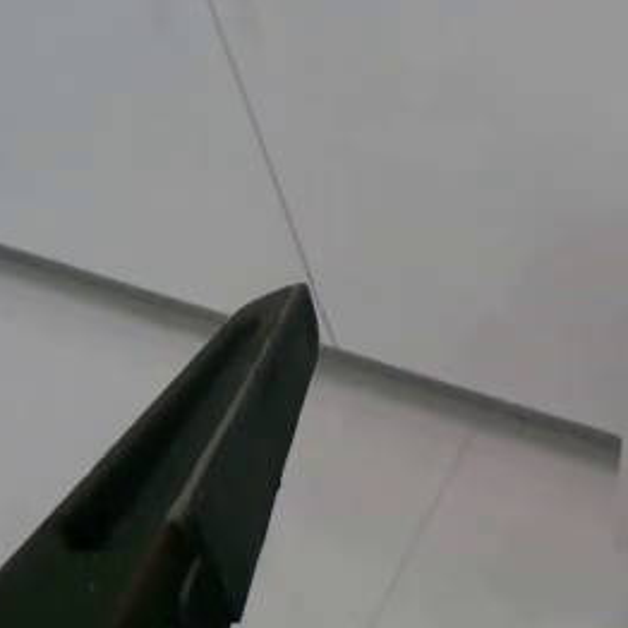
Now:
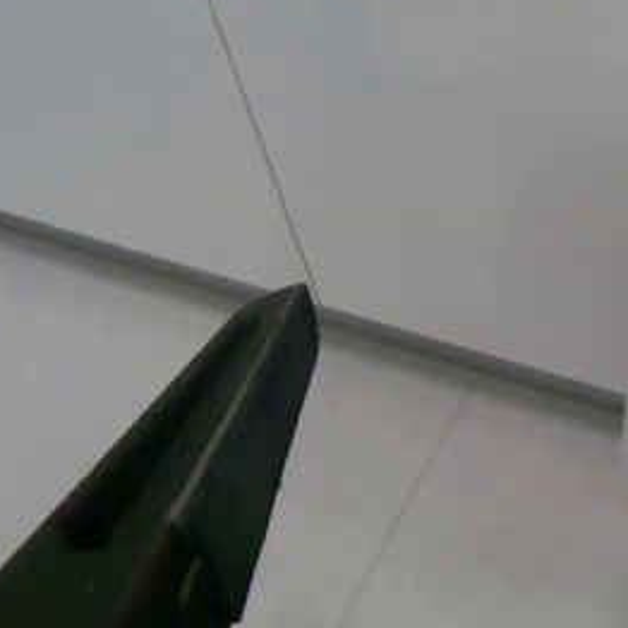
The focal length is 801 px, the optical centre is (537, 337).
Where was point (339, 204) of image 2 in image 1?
[356, 265]
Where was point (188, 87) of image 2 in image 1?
[218, 159]
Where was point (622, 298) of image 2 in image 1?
[617, 354]
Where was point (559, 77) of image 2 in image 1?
[561, 169]
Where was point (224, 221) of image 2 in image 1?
[247, 274]
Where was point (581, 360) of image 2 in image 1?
[579, 407]
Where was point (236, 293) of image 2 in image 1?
hidden
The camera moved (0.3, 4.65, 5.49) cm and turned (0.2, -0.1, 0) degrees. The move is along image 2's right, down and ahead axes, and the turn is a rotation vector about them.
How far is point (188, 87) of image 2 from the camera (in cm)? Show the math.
In image 1: (218, 159)
Lens distortion: small
Without the rotation = (218, 159) rotated by (-0.2, 0.1, 0) degrees = (220, 162)
Shift in y = 162 − 87 = 75 px
Pixels from centre = 162 − 337 = -175 px
Depth = (focal length × move down − pixels from centre × move ahead) / shift = (801 × 4.65 − (-175) × 5.49) / 75 = (3724.65 − (-960.75)) / 75 = 4685.4 / 75 = 62.5 cm
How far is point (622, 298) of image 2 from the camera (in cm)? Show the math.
In image 1: (617, 354)
Lens distortion: small
Without the rotation = (617, 354) rotated by (-0.2, 0.1, 0) degrees = (618, 357)
Shift in y = 357 − 298 = 59 px
Pixels from centre = 357 − 337 = 20 px
Depth = (focal length × move down − pixels from centre × move ahead) / shift = (801 × 4.65 − 20 × 5.49) / 59 = (3724.65 − 109.8) / 59 = 3614.85 / 59 = 61.3 cm
